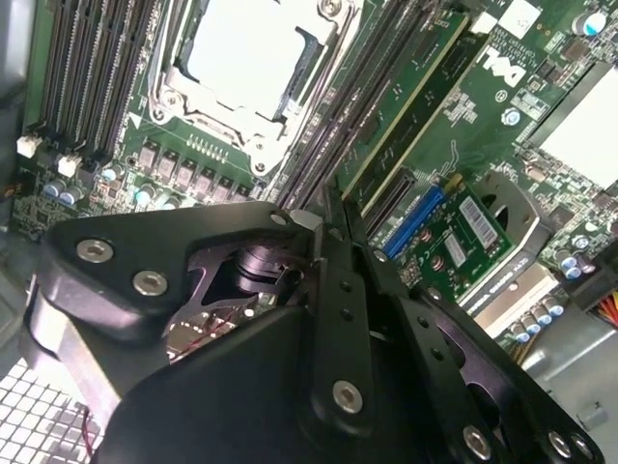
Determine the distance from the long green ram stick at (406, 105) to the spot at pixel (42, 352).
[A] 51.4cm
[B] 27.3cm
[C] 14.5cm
C

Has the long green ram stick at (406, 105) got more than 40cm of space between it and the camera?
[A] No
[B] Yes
A

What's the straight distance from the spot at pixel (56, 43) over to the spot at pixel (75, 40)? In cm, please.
0.9cm

